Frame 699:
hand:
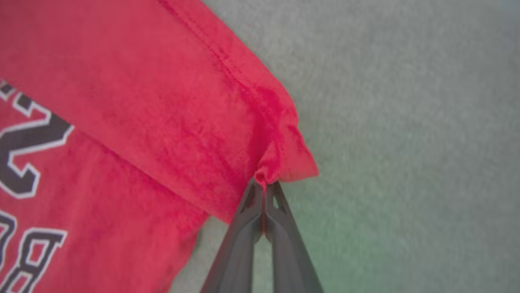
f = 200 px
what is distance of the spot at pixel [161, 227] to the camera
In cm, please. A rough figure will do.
11 cm
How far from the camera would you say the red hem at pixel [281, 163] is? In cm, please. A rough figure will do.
11 cm
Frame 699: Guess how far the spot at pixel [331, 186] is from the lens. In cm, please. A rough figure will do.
12 cm
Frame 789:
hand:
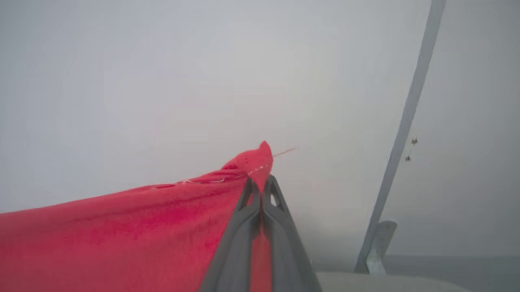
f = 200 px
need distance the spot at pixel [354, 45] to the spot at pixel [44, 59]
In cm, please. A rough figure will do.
46 cm
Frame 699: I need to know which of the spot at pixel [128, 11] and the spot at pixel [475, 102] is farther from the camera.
the spot at pixel [128, 11]
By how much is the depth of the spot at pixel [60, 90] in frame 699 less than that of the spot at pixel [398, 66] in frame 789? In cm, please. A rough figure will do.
13 cm
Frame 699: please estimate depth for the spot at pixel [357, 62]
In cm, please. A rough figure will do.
13 cm
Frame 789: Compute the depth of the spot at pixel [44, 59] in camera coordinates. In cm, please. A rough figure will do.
30 cm
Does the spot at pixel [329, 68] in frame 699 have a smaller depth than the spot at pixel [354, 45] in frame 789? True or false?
true
